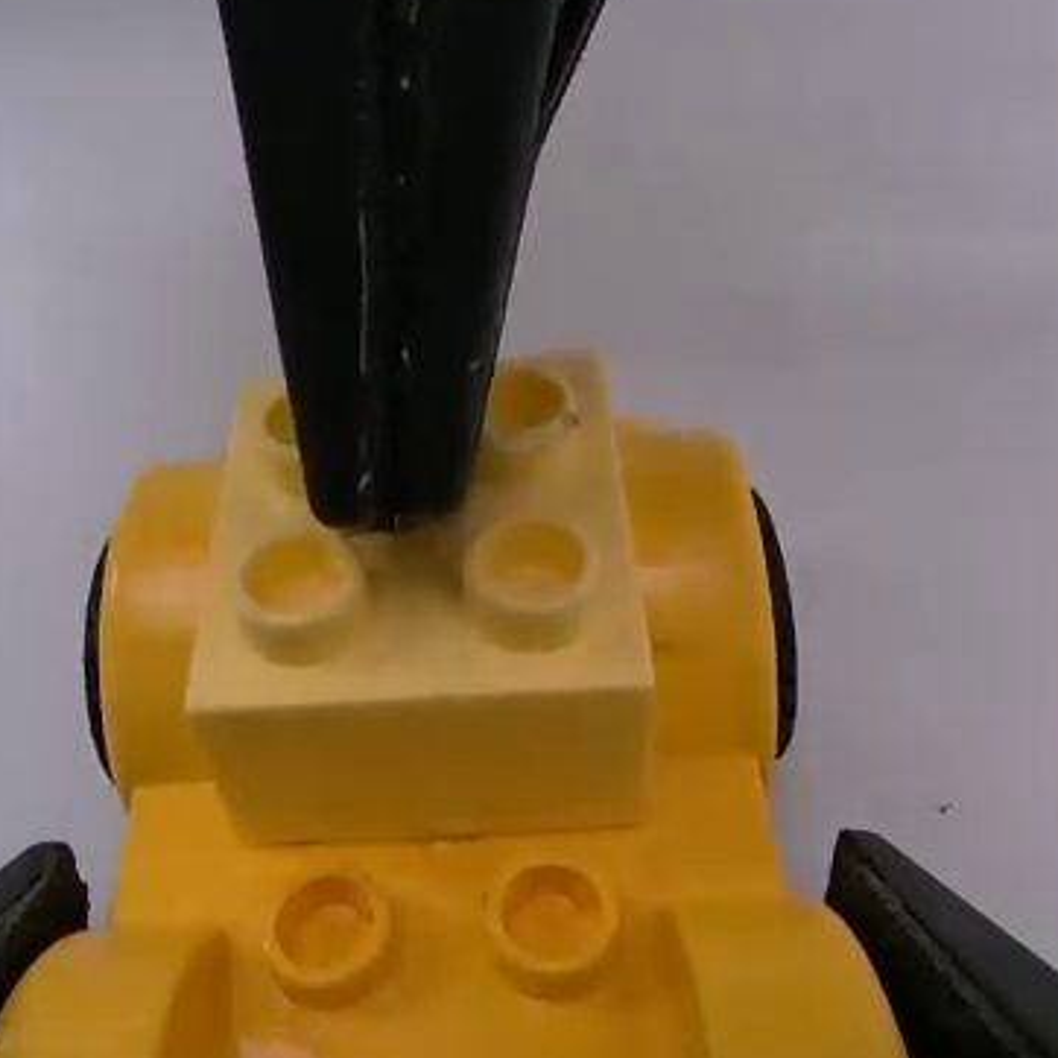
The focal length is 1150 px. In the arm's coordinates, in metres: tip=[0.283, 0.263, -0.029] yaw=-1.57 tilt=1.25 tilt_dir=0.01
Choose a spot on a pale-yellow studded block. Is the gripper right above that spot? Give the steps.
Pale-yellow studded block: at (434, 749)
Where the gripper would land: (459, 904)
Gap right in the image ~ -0.001 m
Gap up in the image ~ 0.004 m
Image right, in the arm's axes = (cos(yaw), sin(yaw)) = (cos(-1.57), sin(-1.57)) = (0.001, -1.000)
Image up, in the arm's axes = (-sin(yaw), cos(yaw)) = (1.000, 0.001)
Move = gap right * image right + gap up * image up = -0.001 * (0.001, -1.000) + 0.004 * (1.000, 0.001) = (0.004, 0.001) m
Target = tip + move = (0.283, 0.263) + (0.004, 0.001) = (0.287, 0.264) m
Length of the move = sqrt(0.004**2 + 0.001**2) = 0.004 m
Lined up (within 0.02 m)? 0.004 < 0.02, so yes
